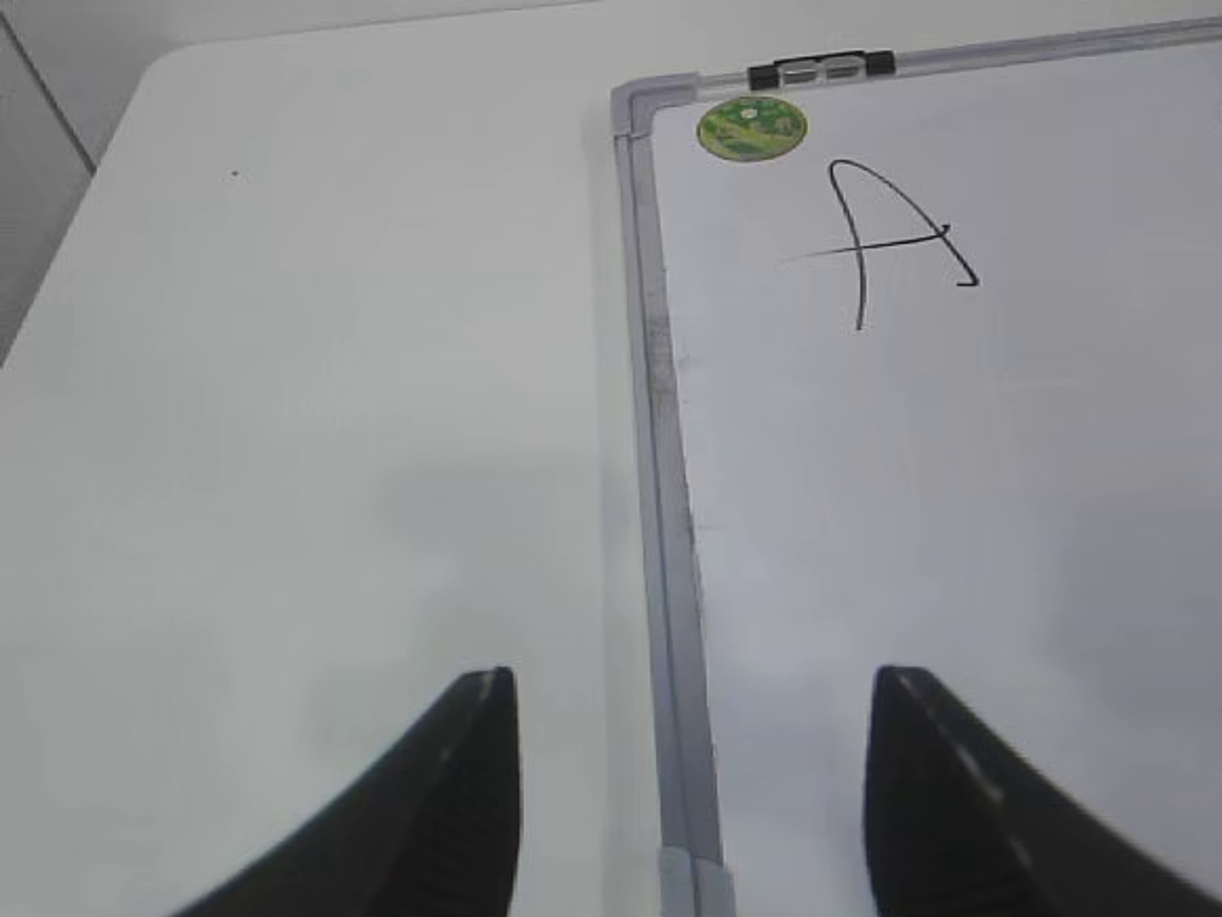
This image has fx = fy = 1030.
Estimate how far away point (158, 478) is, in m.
0.42
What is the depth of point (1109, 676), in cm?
33.8
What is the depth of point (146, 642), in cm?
37.3
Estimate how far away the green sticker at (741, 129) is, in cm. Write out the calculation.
Actual size ≈ 5.6 cm
Edges: (699, 129), (806, 129)
Size in pixels = 806 − 699 = 107 px
Distance from the camera = focal length × actual size ÷ size in pixels = 1030 × 5.6 ÷ 107 = 53.9 cm
